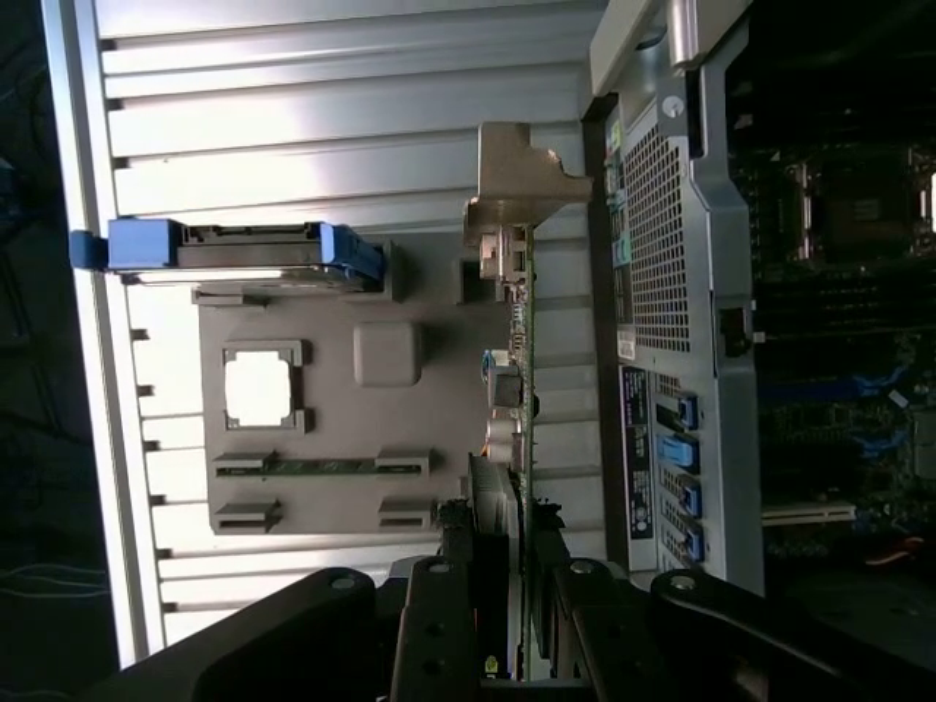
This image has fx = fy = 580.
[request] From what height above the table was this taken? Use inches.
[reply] 15.8 in
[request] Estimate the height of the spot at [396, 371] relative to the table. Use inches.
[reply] 5.7 in
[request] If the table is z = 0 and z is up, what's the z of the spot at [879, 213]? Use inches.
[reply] 0.7 in
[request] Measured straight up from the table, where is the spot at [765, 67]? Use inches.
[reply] 1.1 in
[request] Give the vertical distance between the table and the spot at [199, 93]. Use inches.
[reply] 0.0 in
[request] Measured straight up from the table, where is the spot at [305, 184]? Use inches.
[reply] 0.0 in
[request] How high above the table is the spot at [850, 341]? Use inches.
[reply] 0.7 in
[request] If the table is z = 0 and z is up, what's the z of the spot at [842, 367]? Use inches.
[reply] 0.7 in
